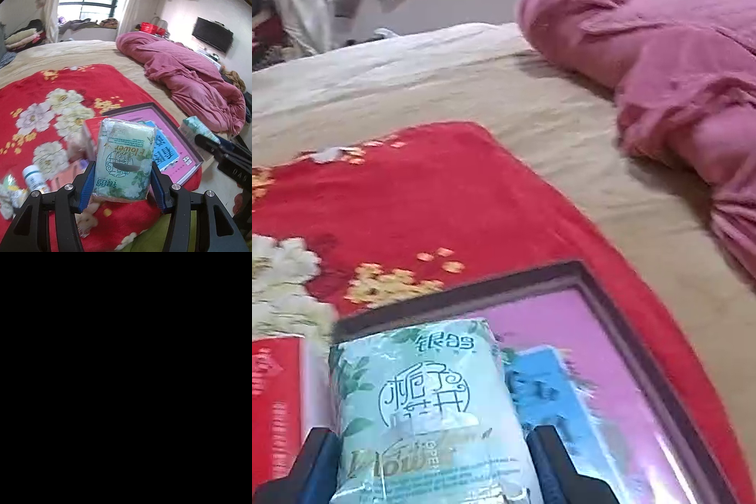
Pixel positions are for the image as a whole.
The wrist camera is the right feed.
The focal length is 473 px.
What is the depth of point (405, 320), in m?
0.408
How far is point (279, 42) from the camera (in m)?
1.984
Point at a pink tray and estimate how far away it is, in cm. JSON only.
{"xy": [633, 394], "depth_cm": 32.4}
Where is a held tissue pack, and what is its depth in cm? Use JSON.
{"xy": [433, 463], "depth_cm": 10.5}
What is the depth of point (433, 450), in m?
0.108
